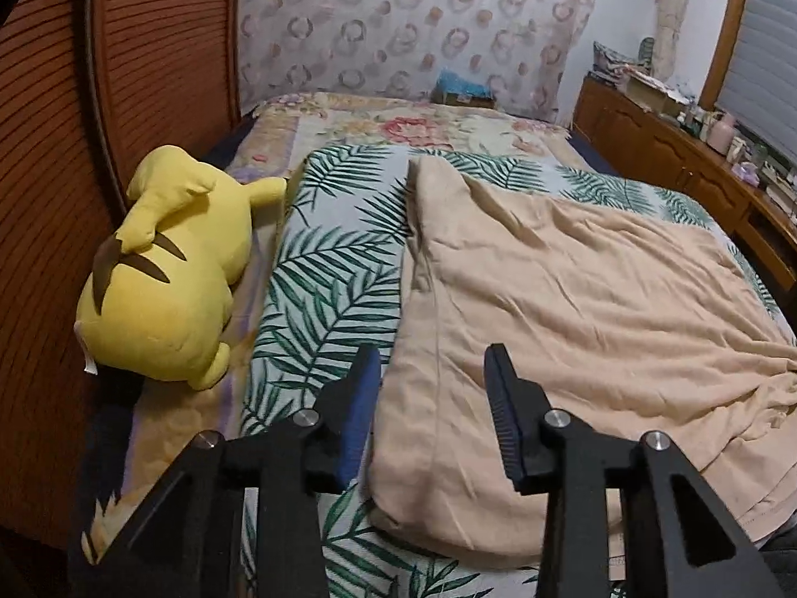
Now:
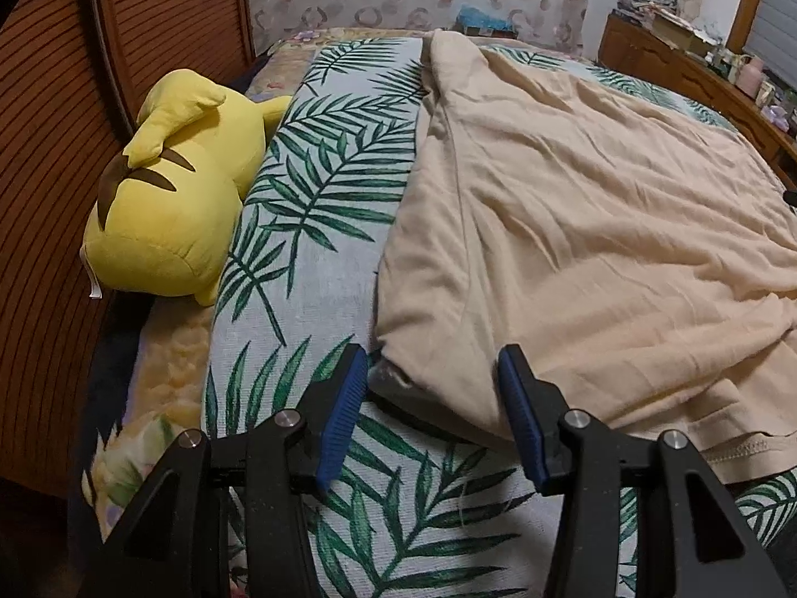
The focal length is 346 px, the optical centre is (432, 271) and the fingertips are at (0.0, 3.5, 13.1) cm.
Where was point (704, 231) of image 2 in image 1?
[657, 362]
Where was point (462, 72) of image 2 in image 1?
[445, 211]
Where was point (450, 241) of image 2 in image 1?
[425, 404]
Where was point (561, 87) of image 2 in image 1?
[536, 214]
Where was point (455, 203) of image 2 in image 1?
[434, 366]
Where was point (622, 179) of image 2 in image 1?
[583, 329]
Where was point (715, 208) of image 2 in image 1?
[672, 330]
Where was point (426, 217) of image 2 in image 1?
[406, 386]
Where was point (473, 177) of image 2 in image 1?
[449, 344]
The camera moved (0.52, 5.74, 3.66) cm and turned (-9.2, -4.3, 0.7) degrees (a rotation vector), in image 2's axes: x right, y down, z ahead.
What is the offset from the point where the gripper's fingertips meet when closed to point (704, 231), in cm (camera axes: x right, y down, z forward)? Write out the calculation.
Same point in image 1: (657, 362)
Lens distortion: too large to triangulate
Depth ≈ 16.4 cm
Right of the camera ≈ 16.9 cm
Down from the camera ≈ -2.5 cm
Offset = (right, down, depth) − fingertips = (16.9, -2.5, 16.4) − (0.0, 3.5, 13.1) = (16.9, -6.0, 3.3) cm
Would the fingertips close on that exact spot? no
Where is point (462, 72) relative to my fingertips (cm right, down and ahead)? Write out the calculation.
Same point in image 1: (445, 211)
Lens distortion: too large to triangulate
Depth ≈ 23.5 cm
Right of the camera ≈ 2.3 cm
Down from the camera ≈ -15.5 cm
Offset = (right, down, depth) − fingertips = (2.3, -15.5, 23.5) − (0.0, 3.5, 13.1) = (2.3, -19.0, 10.4) cm
Would the fingertips close on that exact spot? no
